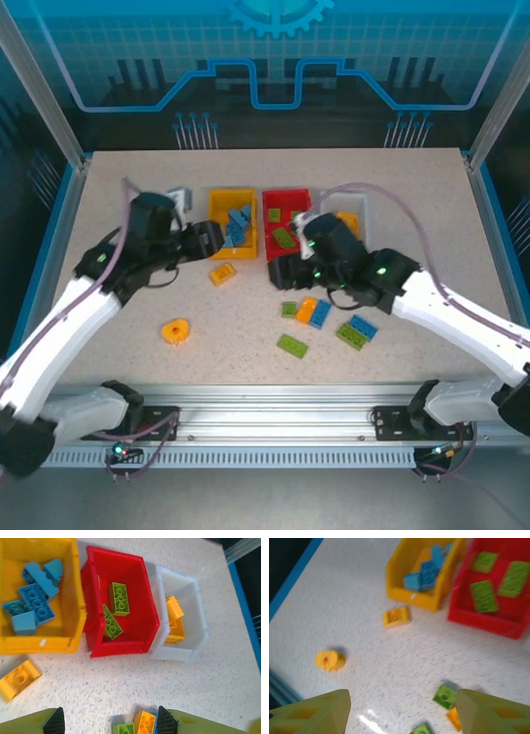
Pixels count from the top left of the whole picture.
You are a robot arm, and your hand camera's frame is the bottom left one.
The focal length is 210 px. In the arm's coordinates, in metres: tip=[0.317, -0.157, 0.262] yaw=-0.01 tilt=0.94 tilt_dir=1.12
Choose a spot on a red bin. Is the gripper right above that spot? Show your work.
Red bin: pixel (122, 647)
Going straight down, the gripper lands at: (21, 717)
Gap right in the picture ≈ 0.144 m
Gap up in the picture ≈ 0.118 m
Picture right, in the arm's axes = (cos(yaw), sin(yaw)) = (cos(-0.01), sin(-0.01)) = (1.000, -0.010)
Picture up, in the arm's axes = (-sin(yaw), cos(yaw)) = (0.010, 1.000)
Move = gap right × picture right + gap up × picture up = 0.144 × (1.000, -0.010) + 0.118 × (0.010, 1.000) = (0.145, 0.117) m
New position = tip + move = (0.317, -0.157) + (0.145, 0.117) = (0.462, -0.040) m
Length of the move = √(0.145² + 0.117²) = 0.186 m
Lined up (within 0.02 m)? 0.186 ≥ 0.02, so no
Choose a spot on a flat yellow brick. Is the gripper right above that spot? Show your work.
Flat yellow brick: pixel (17, 679)
Going straight down, the gripper lands at: (21, 717)
Gap right in the picture ≈ -0.016 m
Gap up in the picture ≈ 0.051 m
Picture right, in the arm's axes = (cos(yaw), sin(yaw)) = (cos(-0.01), sin(-0.01)) = (1.000, -0.010)
Picture up, in the arm's axes = (-sin(yaw), cos(yaw)) = (0.010, 1.000)
Move = gap right × picture right + gap up × picture up = -0.016 × (1.000, -0.010) + 0.051 × (0.010, 1.000) = (-0.015, 0.051) m
New position = tip + move = (0.317, -0.157) + (-0.015, 0.051) = (0.302, -0.106) m
Length of the move = √((-0.015)² + 0.051²) = 0.053 m
Lined up (within 0.02 m)? 0.053 ≥ 0.02, so no
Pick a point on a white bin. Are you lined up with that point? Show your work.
White bin: pixel (174, 653)
Going straight down, the gripper lands at: (21, 717)
Gap right in the picture ≈ 0.269 m
Gap up in the picture ≈ 0.126 m
Picture right, in the arm's axes = (cos(yaw), sin(yaw)) = (cos(-0.01), sin(-0.01)) = (1.000, -0.010)
Picture up, in the arm's axes = (-sin(yaw), cos(yaw)) = (0.010, 1.000)
Move = gap right × picture right + gap up × picture up = 0.269 × (1.000, -0.010) + 0.126 × (0.010, 1.000) = (0.270, 0.123) m
New position = tip + move = (0.317, -0.157) + (0.270, 0.123) = (0.587, -0.034) m
Length of the move = √(0.270² + 0.123²) = 0.297 m
Lined up (within 0.02 m)? 0.297 ≥ 0.02, so no
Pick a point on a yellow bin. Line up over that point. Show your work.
Yellow bin: pixel (37, 644)
Going straight down, the gripper lands at: (21, 717)
Gap right in the picture ≈ 0.002 m
Gap up in the picture ≈ 0.099 m
Picture right, in the arm's axes = (cos(yaw), sin(yaw)) = (cos(-0.01), sin(-0.01)) = (1.000, -0.010)
Picture up, in the arm's axes = (-sin(yaw), cos(yaw)) = (0.010, 1.000)
Move = gap right × picture right + gap up × picture up = 0.002 × (1.000, -0.010) + 0.099 × (0.010, 1.000) = (0.003, 0.099) m
New position = tip + move = (0.317, -0.157) + (0.003, 0.099) = (0.320, -0.058) m
Length of the move = √(0.003² + 0.099²) = 0.099 m
Lined up before moving (within 0.02 m)? 0.099 ≥ 0.02, so no
